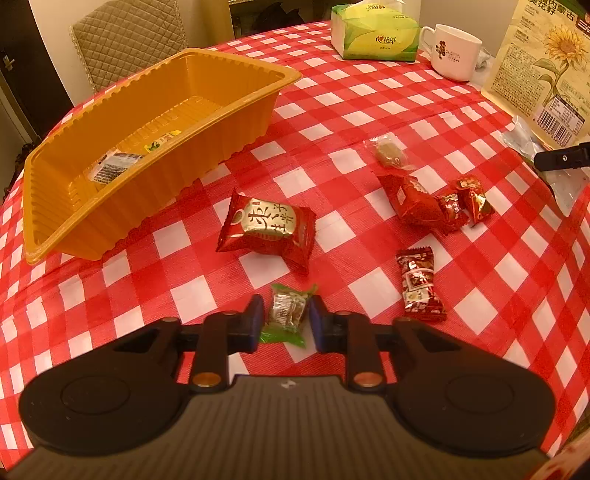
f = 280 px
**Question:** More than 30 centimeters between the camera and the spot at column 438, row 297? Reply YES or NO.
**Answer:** NO

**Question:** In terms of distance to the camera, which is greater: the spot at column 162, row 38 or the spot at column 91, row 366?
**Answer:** That's the spot at column 162, row 38.

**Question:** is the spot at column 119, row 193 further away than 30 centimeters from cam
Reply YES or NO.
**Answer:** NO

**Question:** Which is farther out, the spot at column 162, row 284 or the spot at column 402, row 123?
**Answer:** That's the spot at column 402, row 123.

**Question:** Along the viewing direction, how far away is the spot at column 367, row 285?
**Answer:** I'd estimate 17.6 centimeters.

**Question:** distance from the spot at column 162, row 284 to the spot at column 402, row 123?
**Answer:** ~28.2 centimeters

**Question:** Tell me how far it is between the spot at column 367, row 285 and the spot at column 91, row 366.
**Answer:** Just about 16.2 centimeters.

